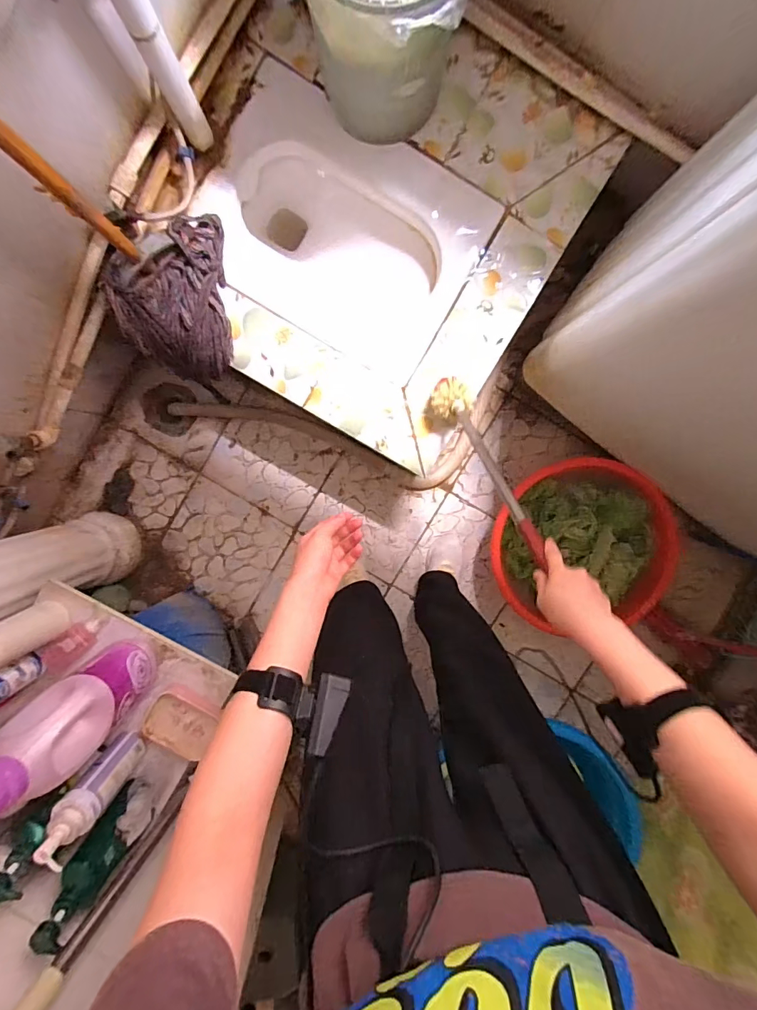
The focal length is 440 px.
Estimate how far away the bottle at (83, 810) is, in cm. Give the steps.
Opposite edges: (134, 731), (35, 864)
Actual span ~ 26.5 cm
Apparent span = sqrt((134 - 35)**2 + (864 - 731)**2) = 166 px
Depth = focal length * actual span / apparent span = 440 * 26.5 / 166 = 70.2 cm
